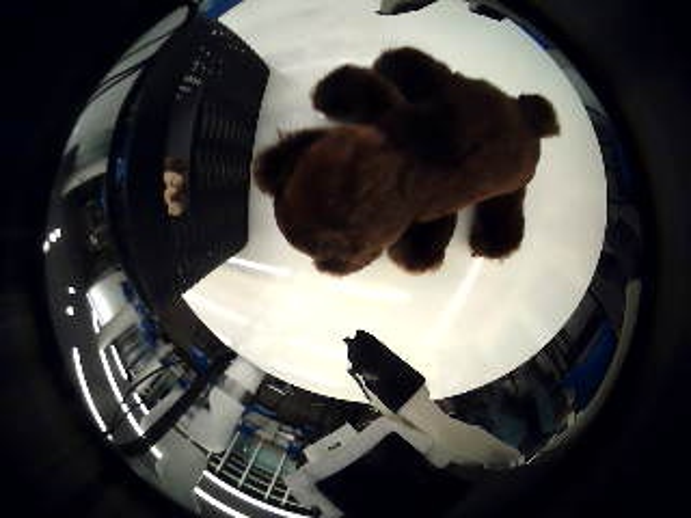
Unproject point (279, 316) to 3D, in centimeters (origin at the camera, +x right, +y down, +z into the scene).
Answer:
(-9.6, 9.4, 23.3)

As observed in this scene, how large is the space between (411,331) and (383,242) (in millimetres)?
161

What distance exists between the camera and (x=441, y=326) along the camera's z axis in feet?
0.58

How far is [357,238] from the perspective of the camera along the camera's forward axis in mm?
78

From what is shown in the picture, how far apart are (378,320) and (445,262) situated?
0.345 ft

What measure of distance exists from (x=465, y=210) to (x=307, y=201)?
0.14 meters

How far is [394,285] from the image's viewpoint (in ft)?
0.56

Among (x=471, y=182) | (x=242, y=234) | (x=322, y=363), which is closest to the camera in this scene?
(x=471, y=182)

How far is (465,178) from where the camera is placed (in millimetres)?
62

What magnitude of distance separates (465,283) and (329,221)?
0.551 feet

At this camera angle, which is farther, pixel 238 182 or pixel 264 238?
pixel 264 238

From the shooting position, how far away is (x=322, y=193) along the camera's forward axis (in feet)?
0.21

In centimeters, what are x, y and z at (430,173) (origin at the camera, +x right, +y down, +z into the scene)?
(4.1, -3.8, 6.5)

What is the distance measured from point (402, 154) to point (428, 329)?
0.661ft

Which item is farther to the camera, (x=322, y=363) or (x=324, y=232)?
(x=322, y=363)

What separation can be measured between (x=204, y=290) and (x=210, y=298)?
0.90 inches

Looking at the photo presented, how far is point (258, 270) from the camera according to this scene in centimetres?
21.0

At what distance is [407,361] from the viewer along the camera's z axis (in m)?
0.21

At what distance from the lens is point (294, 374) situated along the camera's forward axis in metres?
0.30

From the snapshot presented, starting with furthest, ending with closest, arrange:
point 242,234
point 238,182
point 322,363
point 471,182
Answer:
point 322,363 > point 242,234 > point 238,182 > point 471,182

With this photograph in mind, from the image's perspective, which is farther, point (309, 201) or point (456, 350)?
point (456, 350)

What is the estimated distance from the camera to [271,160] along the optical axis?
7.1 centimetres

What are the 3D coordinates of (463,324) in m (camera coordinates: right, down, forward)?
(0.155, 0.089, 0.169)
